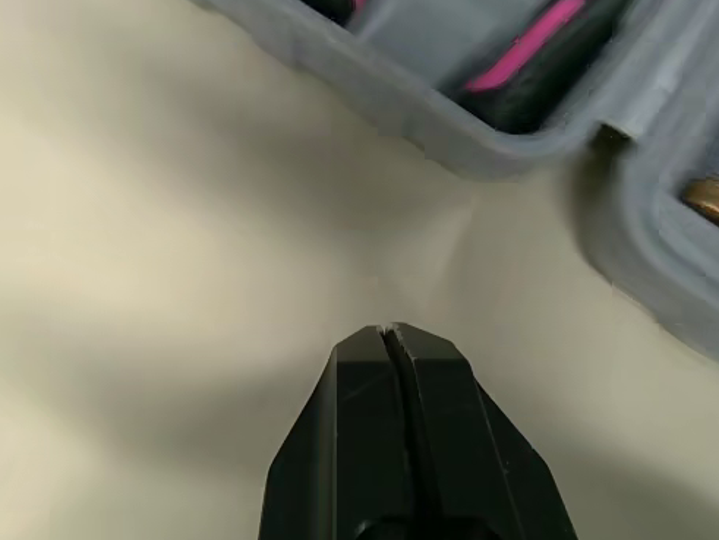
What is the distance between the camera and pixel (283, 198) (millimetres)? ~115mm.
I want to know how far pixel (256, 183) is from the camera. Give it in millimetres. ~116mm.
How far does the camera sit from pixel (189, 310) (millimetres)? ~109mm.
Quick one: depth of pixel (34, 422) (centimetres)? ~10.1cm.
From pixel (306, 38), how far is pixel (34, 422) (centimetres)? ~8.8cm.
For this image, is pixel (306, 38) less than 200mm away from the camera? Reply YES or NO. YES.
